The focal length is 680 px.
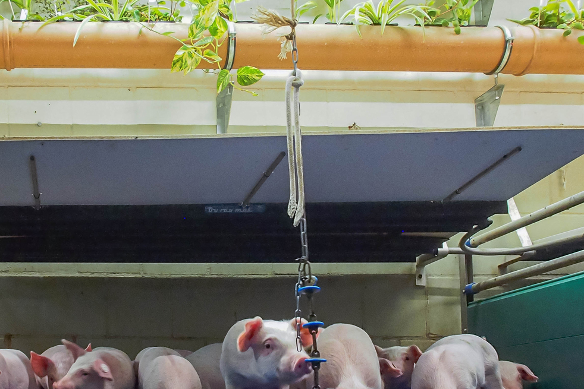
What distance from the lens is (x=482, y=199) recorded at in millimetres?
3985

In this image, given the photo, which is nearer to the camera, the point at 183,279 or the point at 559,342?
the point at 559,342

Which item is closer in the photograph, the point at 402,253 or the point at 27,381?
the point at 27,381

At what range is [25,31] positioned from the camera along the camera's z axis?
15.0 feet

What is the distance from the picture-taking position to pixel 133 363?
398 cm

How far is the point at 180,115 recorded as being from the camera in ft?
17.2

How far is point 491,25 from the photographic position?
5.79 metres

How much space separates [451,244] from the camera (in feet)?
17.4

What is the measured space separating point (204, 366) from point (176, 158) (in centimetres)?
136

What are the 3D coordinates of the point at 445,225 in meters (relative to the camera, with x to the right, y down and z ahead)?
(0.97, 0.19, 4.28)

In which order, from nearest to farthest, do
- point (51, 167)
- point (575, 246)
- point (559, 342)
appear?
point (51, 167) → point (559, 342) → point (575, 246)

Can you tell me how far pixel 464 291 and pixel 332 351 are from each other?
199 cm

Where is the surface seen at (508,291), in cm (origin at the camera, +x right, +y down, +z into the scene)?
(145, 65, 457)

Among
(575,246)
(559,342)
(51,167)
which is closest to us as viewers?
(51,167)

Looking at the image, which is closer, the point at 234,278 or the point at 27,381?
the point at 27,381

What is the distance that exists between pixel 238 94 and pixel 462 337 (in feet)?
8.27

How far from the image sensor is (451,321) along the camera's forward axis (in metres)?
5.24

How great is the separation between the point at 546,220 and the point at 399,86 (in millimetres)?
1580

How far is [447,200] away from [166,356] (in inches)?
71.2

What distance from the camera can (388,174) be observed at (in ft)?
11.4

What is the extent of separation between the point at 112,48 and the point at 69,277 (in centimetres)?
169

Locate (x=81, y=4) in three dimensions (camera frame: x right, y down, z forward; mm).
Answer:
(-1614, -1460, 5201)

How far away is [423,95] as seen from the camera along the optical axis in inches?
219
